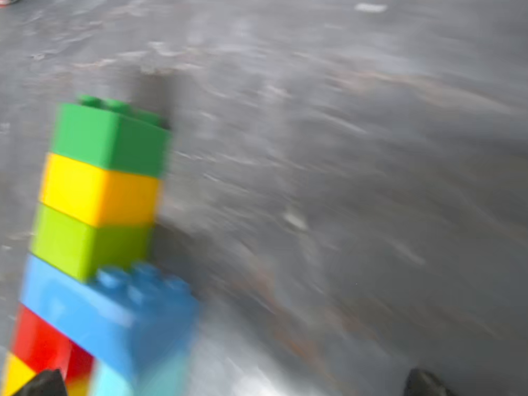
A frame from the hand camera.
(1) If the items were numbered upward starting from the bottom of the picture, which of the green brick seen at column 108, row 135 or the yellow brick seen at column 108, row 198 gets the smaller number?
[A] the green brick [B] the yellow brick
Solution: B
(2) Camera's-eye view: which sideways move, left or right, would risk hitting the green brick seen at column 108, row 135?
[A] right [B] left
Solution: B
